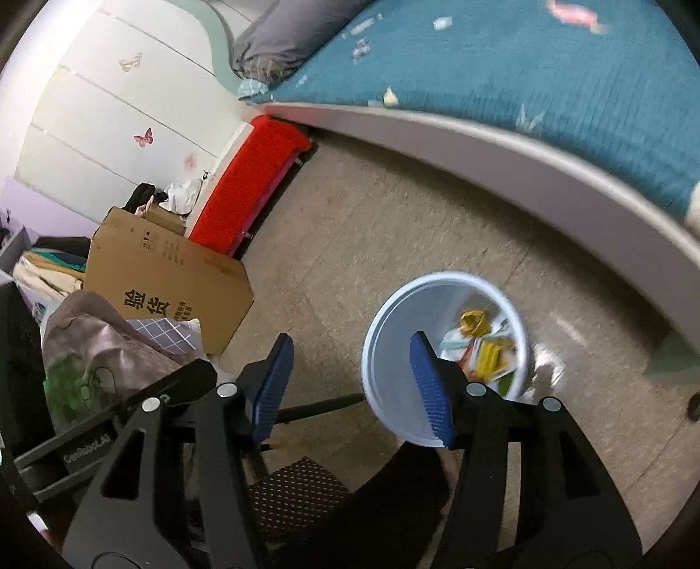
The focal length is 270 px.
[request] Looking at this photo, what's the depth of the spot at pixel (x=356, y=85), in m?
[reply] 0.422
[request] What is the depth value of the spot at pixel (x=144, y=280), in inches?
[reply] 35.4
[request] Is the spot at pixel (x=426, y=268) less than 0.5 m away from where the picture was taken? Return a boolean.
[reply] false
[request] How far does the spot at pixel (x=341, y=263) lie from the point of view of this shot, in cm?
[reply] 92.2
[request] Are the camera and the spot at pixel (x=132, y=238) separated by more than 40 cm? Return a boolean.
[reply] true
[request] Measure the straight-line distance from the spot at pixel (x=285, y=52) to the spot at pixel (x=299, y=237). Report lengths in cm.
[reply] 78.0
